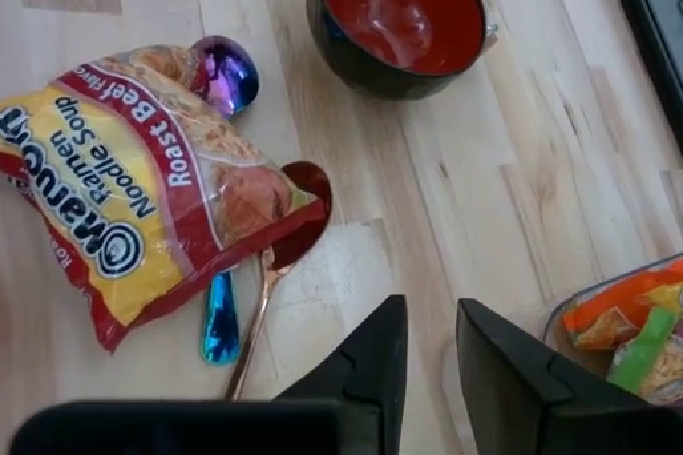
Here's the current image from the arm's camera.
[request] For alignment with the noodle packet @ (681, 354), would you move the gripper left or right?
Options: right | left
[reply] right
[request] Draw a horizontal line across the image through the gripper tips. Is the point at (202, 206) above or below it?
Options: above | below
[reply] above
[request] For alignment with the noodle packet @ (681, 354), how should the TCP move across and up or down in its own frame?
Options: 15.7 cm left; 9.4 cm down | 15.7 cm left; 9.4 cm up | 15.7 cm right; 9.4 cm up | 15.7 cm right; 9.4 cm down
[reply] 15.7 cm right; 9.4 cm down
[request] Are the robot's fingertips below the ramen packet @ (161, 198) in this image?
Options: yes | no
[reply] yes
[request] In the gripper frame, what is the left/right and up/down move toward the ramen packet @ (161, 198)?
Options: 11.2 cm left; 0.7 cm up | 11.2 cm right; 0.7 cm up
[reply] 11.2 cm left; 0.7 cm up
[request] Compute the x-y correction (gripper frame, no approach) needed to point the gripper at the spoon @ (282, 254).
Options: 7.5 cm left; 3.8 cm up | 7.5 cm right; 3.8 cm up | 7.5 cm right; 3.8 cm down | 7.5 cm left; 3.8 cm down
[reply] 7.5 cm left; 3.8 cm down
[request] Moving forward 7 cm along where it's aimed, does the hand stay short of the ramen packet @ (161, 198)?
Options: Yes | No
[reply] Yes
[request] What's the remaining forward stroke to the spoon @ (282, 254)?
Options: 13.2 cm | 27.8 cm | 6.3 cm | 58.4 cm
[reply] 13.2 cm
